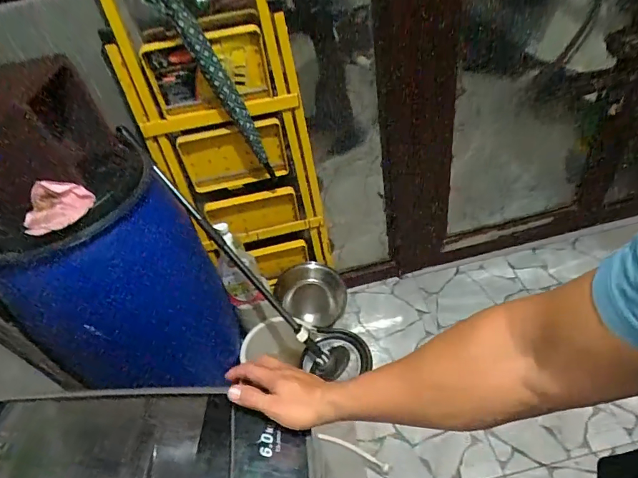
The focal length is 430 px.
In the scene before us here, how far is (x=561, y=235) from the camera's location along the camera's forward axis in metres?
1.913

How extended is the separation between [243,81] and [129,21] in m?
0.290

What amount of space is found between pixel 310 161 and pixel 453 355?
41.28 inches

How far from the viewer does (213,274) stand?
1363mm

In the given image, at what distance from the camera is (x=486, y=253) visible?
1.945 metres

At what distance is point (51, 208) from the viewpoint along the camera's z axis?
888mm

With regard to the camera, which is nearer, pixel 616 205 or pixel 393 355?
pixel 393 355

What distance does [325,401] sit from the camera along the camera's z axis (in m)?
0.502

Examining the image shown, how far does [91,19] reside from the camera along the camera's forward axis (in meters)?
0.959

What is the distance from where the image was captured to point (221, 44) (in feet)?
3.402

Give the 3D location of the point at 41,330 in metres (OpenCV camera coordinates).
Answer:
(-0.729, 0.241, 1.120)

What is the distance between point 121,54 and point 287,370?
34.29 inches

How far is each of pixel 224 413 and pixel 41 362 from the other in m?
0.842

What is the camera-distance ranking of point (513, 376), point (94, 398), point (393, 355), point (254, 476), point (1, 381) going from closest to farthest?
point (513, 376)
point (254, 476)
point (94, 398)
point (1, 381)
point (393, 355)

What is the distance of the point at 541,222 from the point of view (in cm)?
185.2

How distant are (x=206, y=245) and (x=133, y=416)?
869mm

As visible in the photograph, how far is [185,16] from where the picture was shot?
0.914m

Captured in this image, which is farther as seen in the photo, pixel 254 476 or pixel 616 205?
pixel 616 205

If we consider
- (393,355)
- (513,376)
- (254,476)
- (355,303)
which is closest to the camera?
(513,376)

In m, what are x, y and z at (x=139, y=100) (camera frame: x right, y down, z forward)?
(-0.456, -0.351, 1.082)

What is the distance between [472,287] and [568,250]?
467 millimetres

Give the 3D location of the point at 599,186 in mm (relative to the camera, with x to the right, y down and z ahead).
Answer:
(1182, -221, 1798)
